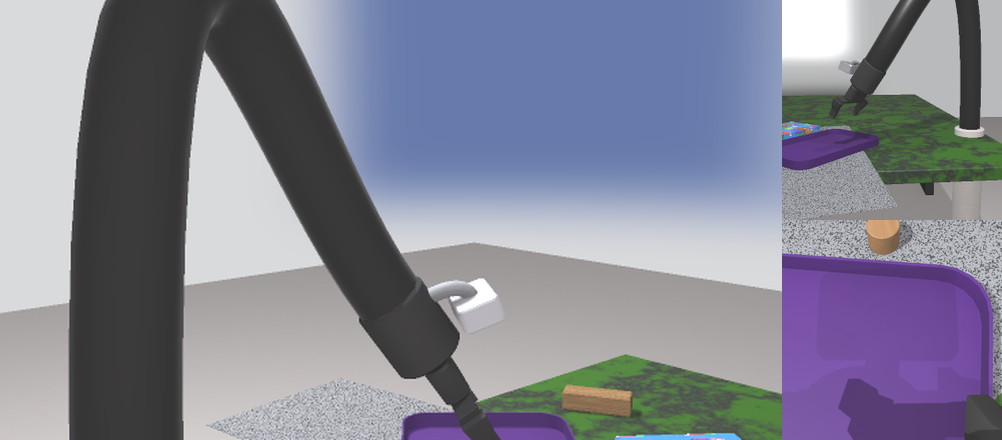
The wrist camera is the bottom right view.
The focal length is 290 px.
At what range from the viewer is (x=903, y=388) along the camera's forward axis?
187 mm

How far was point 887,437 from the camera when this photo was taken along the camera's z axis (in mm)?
177

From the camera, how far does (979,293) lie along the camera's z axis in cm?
19.6

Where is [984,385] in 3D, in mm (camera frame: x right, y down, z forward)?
(54, 33, 180)

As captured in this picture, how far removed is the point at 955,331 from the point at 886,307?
0.050 metres

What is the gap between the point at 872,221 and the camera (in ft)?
0.700

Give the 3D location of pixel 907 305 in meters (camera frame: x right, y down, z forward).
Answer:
(0.011, -0.017, 0.208)

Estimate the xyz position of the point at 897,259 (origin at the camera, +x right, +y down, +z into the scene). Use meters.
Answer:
(0.004, -0.054, 0.225)

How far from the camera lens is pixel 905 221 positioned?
23.8cm

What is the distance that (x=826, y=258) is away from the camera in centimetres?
20.3

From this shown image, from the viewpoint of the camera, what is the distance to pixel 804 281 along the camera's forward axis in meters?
0.216

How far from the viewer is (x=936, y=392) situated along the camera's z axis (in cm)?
18.6

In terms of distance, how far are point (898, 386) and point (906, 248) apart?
0.107 m

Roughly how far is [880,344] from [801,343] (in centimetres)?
5.4

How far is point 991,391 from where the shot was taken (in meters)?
0.170
